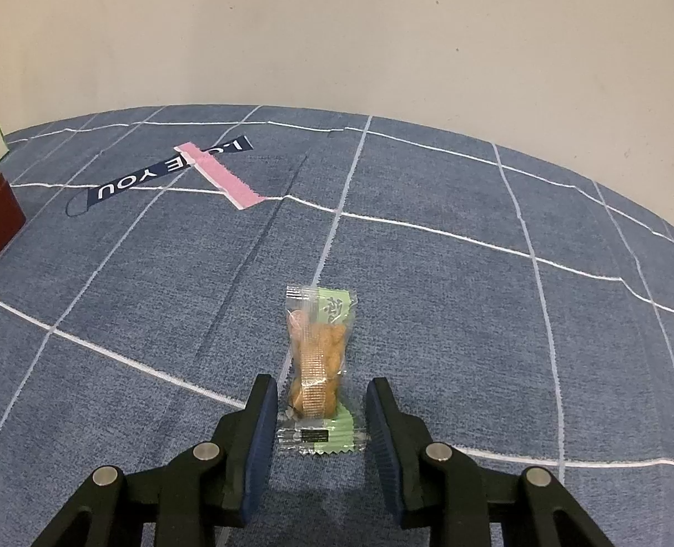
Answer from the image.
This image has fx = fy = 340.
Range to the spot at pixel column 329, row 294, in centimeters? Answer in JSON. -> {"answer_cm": 14.7}
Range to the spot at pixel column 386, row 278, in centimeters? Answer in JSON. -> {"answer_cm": 16.8}
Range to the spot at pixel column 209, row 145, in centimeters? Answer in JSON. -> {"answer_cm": 26.5}
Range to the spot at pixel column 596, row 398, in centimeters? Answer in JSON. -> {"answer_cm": 12.4}
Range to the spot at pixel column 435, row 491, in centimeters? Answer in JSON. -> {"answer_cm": 6.4}
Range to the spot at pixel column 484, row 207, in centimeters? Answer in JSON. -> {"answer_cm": 22.1}
